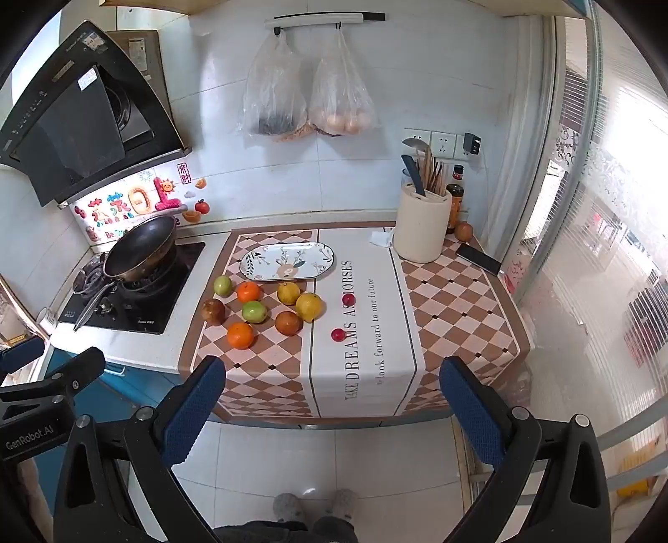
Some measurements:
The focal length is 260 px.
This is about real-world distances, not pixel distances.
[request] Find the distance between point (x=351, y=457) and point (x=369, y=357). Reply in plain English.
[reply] About 78.3 centimetres, straight-line.
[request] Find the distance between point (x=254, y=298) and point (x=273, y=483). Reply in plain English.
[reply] About 92.1 centimetres, straight-line.
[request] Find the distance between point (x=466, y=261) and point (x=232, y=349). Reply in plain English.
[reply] About 71.5 centimetres, straight-line.
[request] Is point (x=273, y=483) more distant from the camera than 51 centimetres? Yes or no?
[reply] Yes
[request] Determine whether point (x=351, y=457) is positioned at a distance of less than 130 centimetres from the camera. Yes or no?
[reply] Yes
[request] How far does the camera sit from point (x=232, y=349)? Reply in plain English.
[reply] Approximately 56.3 centimetres.
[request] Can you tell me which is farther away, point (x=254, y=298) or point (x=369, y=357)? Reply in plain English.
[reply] Point (x=254, y=298) is more distant.
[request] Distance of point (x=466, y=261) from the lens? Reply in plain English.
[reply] Depth: 73.6 centimetres.
